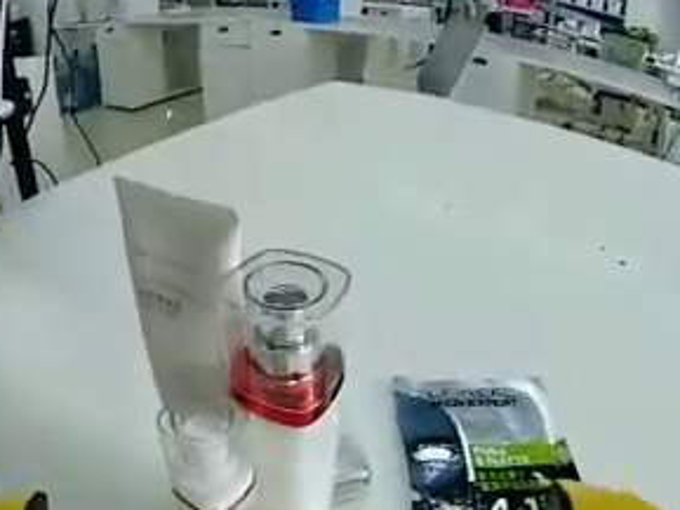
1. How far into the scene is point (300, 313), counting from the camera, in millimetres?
About 152 mm.
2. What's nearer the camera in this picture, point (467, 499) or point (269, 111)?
Point (467, 499).
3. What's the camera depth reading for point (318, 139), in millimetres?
About 788 mm.
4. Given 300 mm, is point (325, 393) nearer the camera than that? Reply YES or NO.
YES.
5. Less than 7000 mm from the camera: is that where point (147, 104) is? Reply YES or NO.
YES.
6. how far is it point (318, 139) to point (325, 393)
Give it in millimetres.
About 659 mm.
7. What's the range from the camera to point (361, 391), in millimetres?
About 335 mm.
